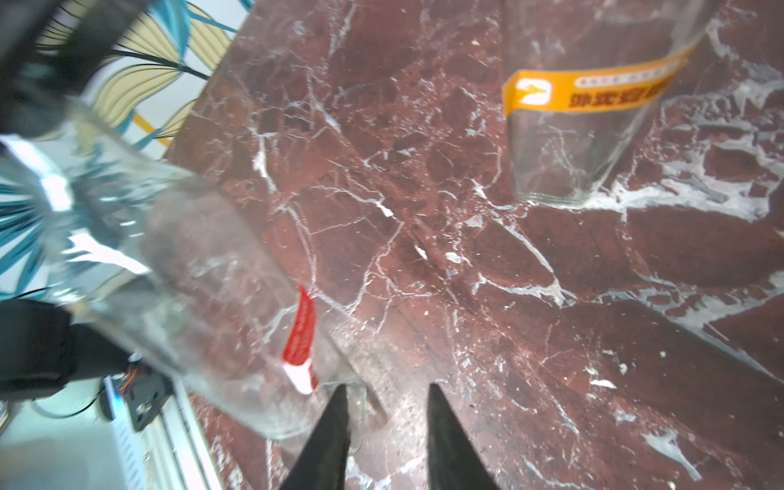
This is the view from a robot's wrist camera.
1. If the hand keeps moving straight where it points, how far until the fingertips are level with the orange label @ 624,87, in centimetres?
about 4.0 cm
2. Advance the TCP 7 cm along its approach direction: would it remain short of the bottle @ 594,56?
no
3. need to line up on the bottle @ 594,56, how much each way
Give it in centimetres.
right 6.4 cm, up 9.7 cm
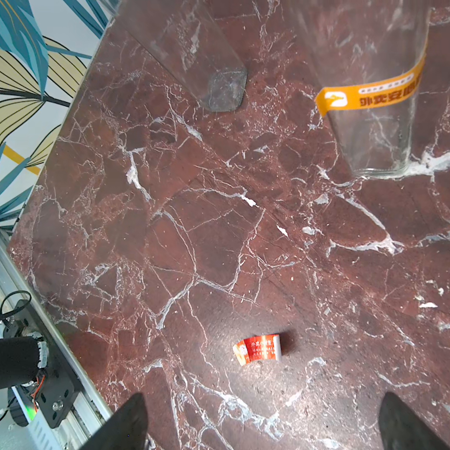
4. If the hand keeps moving straight where it points, how far until the fingertips are level with the label @ 383,92, in centimetres?
about 10.7 cm
5. need to line up on the label @ 383,92, how much each way
Give it in centimetres.
right 6.4 cm, up 8.9 cm
